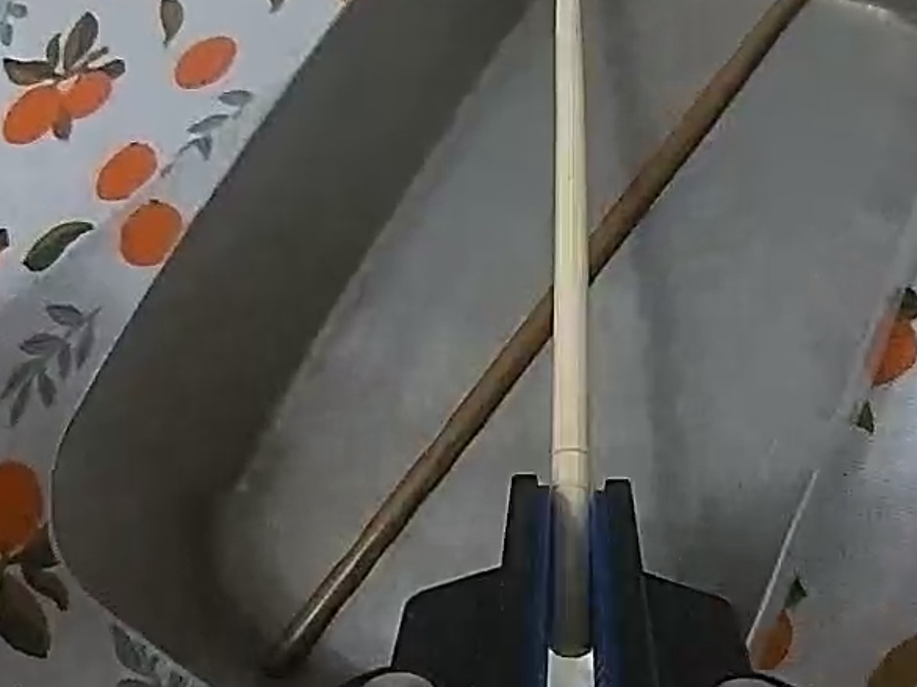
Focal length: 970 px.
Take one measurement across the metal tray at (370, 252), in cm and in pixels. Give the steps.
True size ≈ 13.2 cm
Edges: (258, 126), (853, 402)
Size in the image = sqrt((853 - 258)^2 + (402 - 126)^2) = 656 px
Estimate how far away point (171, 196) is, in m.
0.250
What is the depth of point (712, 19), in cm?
23.9
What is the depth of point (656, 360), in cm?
19.9
